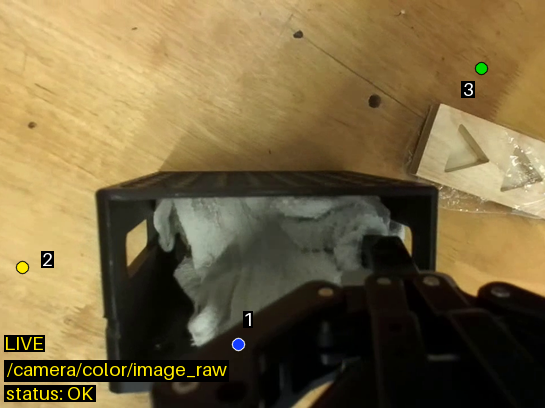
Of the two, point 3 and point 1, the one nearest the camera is point 1.
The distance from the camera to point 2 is 285 mm.
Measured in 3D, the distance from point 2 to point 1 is 242 mm.
